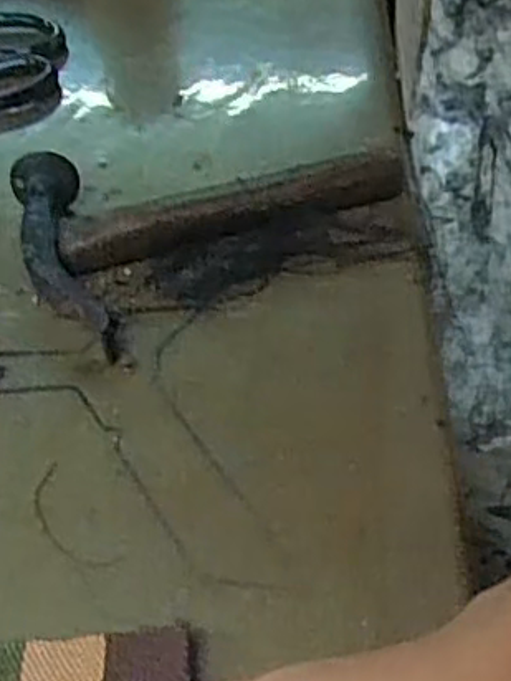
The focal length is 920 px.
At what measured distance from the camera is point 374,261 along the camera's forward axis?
44.0 centimetres

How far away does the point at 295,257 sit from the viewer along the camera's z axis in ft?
1.450

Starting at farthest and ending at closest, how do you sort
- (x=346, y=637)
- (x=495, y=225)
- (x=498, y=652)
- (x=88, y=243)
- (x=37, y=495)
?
(x=495, y=225) > (x=88, y=243) > (x=37, y=495) > (x=346, y=637) > (x=498, y=652)

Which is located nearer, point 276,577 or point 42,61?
point 276,577

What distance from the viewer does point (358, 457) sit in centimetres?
36.2

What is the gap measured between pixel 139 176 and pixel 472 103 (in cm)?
17.9

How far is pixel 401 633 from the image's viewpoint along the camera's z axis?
0.307m

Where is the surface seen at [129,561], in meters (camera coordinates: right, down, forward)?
(-0.046, 0.081, 0.334)

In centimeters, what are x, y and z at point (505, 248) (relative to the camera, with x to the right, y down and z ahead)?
(13.4, -4.9, 49.1)

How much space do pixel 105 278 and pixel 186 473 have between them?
118mm

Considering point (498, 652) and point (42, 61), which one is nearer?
point (498, 652)

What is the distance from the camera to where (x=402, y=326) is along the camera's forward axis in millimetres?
410

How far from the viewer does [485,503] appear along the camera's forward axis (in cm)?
61.1

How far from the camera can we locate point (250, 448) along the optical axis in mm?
368

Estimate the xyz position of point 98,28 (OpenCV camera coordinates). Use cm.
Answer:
(-12.1, -24.0, 73.5)

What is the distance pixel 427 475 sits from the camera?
0.353 meters

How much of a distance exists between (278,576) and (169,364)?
0.375ft

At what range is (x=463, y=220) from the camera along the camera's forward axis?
1.701ft

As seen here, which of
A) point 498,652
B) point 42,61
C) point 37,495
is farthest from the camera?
point 42,61

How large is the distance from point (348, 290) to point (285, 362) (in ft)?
0.177

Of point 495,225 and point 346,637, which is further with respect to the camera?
point 495,225

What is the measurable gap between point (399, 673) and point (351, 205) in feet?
0.882

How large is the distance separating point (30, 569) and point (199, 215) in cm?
19.1
